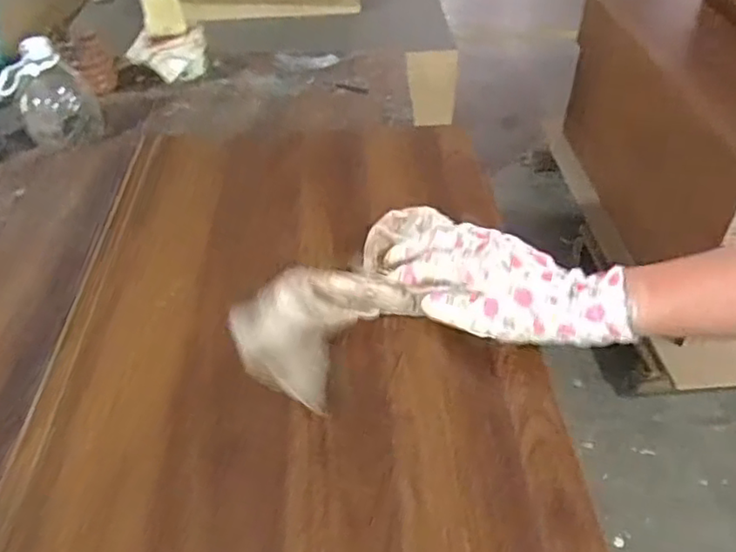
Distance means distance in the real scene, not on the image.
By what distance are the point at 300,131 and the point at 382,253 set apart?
0.937ft

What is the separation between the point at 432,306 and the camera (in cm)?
46.3

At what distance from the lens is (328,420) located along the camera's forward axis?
0.406m

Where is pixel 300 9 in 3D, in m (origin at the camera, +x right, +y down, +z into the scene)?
(-0.178, -0.708, 1.697)

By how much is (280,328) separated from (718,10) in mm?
1504

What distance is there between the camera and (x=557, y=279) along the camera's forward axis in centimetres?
42.8

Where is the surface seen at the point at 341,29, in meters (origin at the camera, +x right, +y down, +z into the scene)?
(-0.077, -0.730, 1.892)

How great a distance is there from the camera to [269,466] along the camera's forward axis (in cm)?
38.8

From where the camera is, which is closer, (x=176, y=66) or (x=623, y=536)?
(x=176, y=66)

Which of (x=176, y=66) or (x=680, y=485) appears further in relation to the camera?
(x=680, y=485)

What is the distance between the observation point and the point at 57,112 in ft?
2.451

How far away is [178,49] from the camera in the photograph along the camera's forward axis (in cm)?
82.6

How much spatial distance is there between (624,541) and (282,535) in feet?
3.573

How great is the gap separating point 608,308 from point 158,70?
2.241ft

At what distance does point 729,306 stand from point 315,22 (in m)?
1.684

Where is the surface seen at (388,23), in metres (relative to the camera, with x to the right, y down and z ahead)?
(0.059, -0.747, 1.891)

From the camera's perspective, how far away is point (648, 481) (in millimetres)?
1324

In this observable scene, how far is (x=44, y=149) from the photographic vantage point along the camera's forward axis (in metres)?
0.749

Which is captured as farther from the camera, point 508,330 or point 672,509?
point 672,509

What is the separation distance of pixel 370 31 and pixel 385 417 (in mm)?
1710

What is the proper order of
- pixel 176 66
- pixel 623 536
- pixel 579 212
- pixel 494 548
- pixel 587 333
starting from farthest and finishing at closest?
pixel 579 212
pixel 623 536
pixel 176 66
pixel 587 333
pixel 494 548

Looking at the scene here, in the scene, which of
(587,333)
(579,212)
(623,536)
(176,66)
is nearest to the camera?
(587,333)

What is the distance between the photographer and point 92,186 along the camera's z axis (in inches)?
27.14
